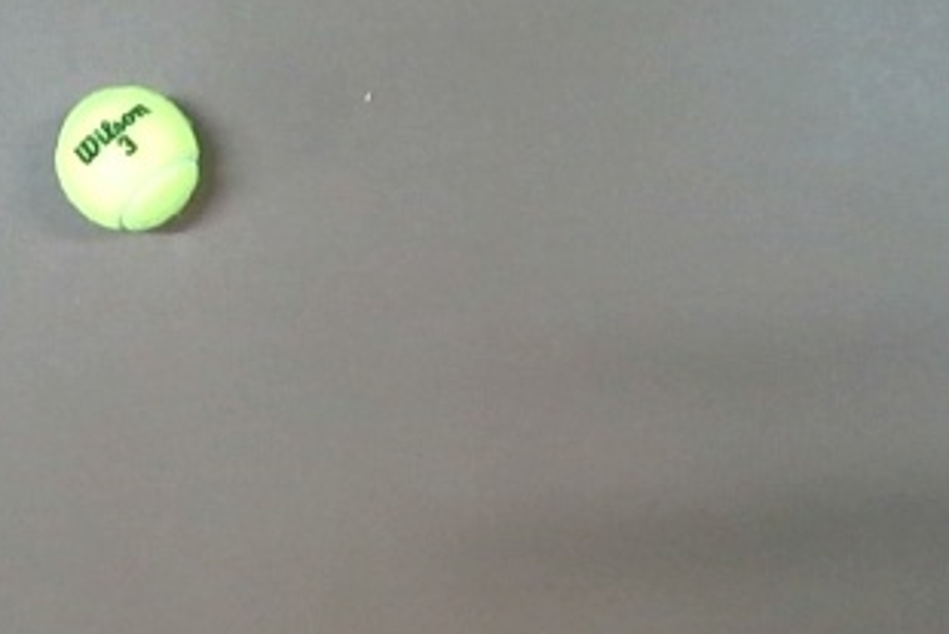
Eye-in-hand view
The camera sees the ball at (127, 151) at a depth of 0.560 meters.
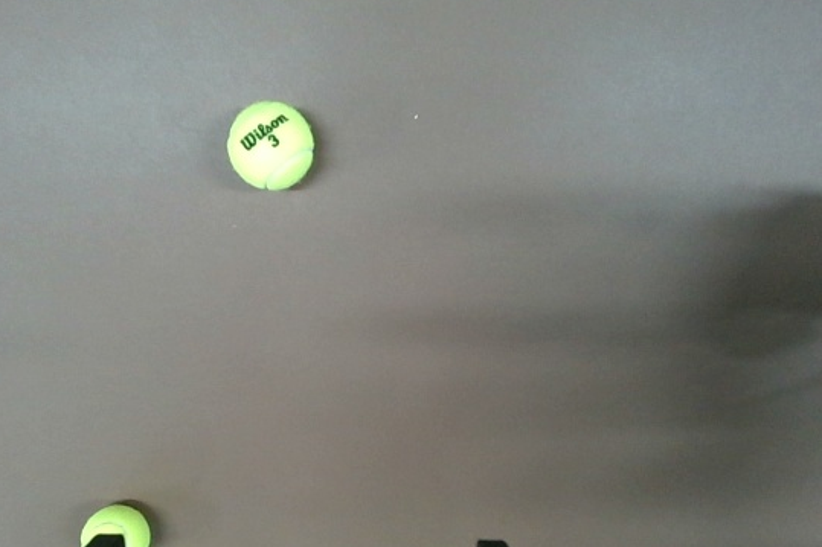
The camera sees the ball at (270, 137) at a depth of 0.456 meters.
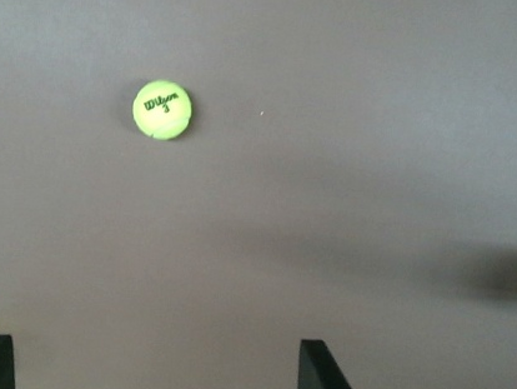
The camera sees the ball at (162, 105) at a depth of 0.558 meters.
